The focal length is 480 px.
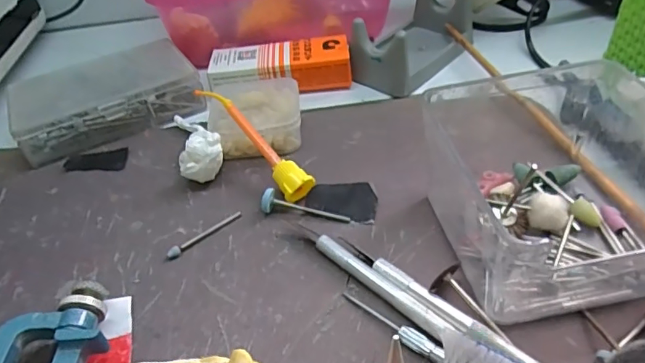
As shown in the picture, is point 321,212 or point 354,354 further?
point 321,212

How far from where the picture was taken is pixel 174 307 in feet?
0.72

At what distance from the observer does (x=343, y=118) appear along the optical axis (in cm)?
31.7

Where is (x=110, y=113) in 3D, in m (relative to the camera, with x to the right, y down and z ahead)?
(-0.131, -0.042, 0.300)

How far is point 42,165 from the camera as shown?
29.8cm

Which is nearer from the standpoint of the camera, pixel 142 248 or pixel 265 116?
pixel 142 248

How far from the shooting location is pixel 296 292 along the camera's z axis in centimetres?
22.0

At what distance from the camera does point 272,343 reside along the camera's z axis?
20.2 cm

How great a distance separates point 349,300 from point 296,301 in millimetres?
23

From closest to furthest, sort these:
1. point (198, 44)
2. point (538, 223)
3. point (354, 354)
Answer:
point (354, 354)
point (538, 223)
point (198, 44)

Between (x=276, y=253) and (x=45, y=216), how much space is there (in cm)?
13.5

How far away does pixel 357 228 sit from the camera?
9.68 inches

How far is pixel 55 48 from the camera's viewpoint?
43.7cm

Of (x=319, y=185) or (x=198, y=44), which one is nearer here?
(x=319, y=185)

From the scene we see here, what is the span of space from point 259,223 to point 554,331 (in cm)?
14.4

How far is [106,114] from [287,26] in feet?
0.53

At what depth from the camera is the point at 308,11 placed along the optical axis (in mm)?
398

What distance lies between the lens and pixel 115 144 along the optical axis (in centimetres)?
31.1

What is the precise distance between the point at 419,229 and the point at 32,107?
0.25 metres

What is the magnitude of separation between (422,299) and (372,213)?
0.194 feet

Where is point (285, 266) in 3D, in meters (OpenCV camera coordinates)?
(-0.018, 0.041, 0.231)

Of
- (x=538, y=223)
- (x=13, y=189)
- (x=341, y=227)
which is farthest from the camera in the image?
(x=13, y=189)

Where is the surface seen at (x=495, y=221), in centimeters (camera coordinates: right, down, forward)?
(8.3, 1.9, 23.3)
